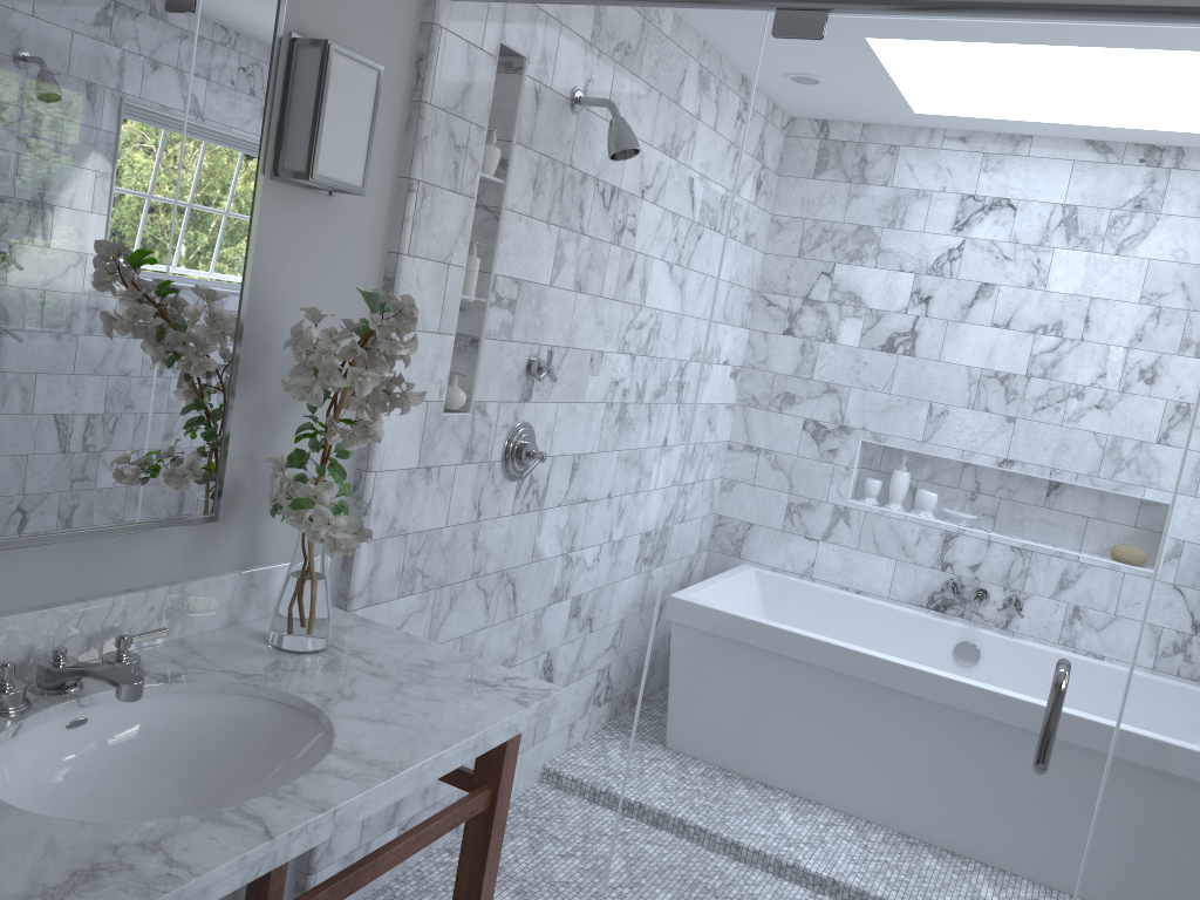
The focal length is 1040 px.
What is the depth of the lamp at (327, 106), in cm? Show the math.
Endpoints: (337, 43), (317, 189)
Physical span ≈ 27.9 cm
Span in pixels = √((337 - 317)² + (189 - 43)²) = 147 px
Depth = focal length × physical span / span in pixels = 1040 × 27.9 / 147 = 197.4 cm
